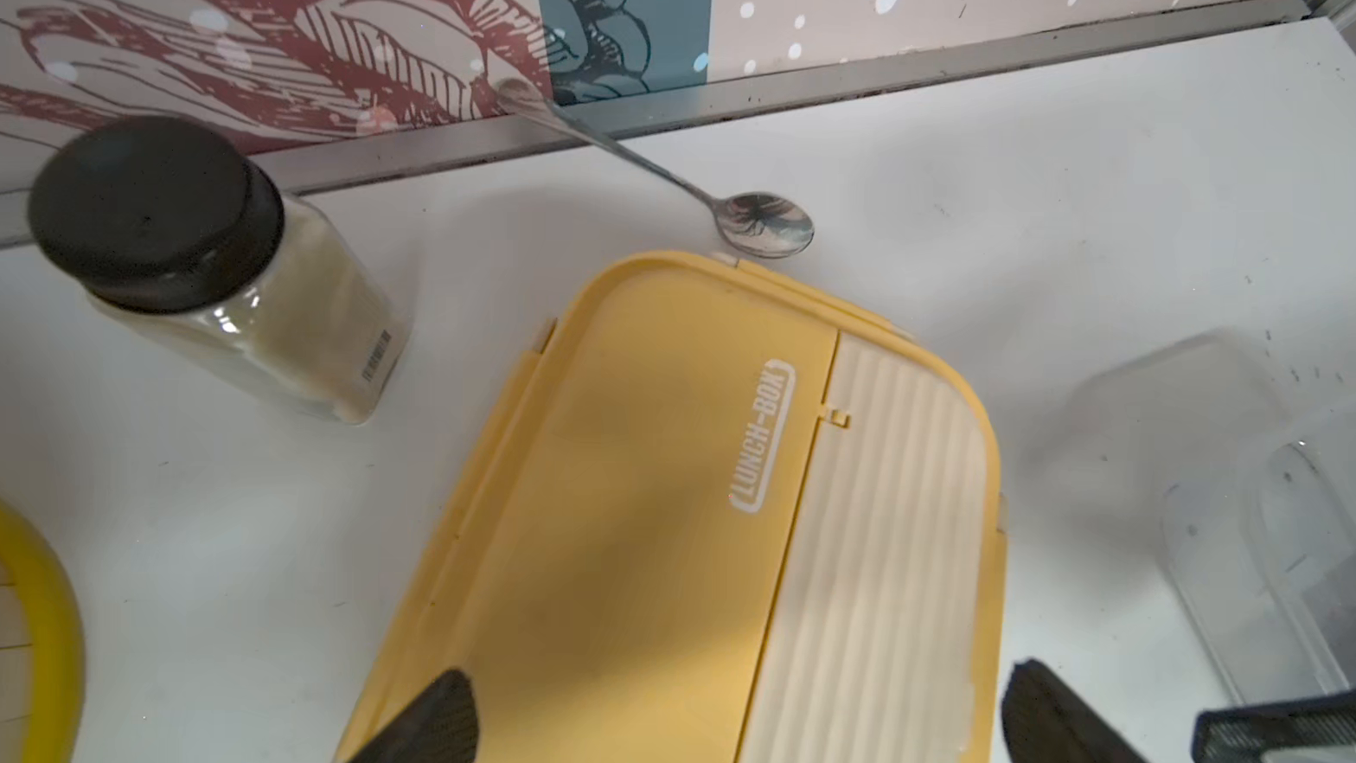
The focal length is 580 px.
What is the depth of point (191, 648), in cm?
19.0
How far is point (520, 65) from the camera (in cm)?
29.0
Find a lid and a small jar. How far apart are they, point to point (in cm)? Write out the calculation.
Lid: at (154, 210), depth ≈ 12.9 cm
Small jar: at (217, 265), depth ≈ 13.5 cm
Offset in the image plane ≈ 1.4 cm
Depth offset = 13.5 - 12.9 = 0.6 cm
Total distance = √(offset in the image plane² + depth offset²) = √(1.4² + 0.6²) = 1.5 cm
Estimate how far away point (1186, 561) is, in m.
0.281
